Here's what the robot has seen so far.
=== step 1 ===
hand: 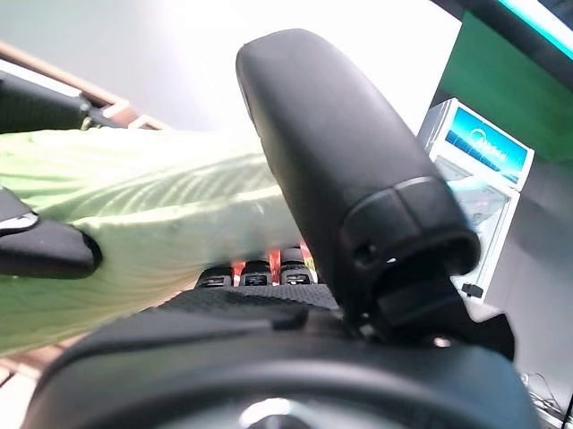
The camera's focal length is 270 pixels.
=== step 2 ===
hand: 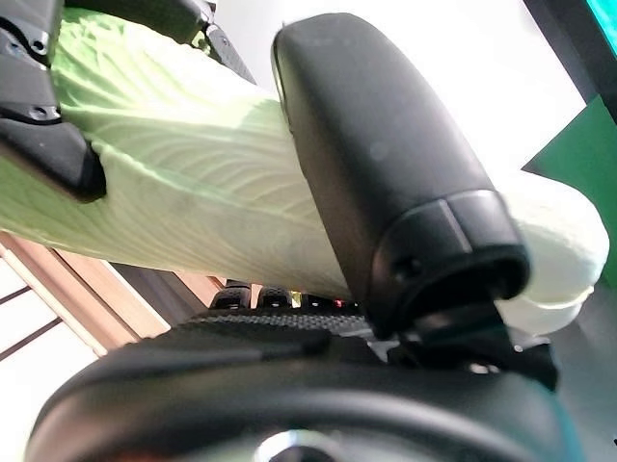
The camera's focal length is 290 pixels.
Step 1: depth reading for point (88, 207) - 0.136 metres
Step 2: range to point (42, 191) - 0.136 metres
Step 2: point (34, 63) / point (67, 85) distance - 0.013 metres
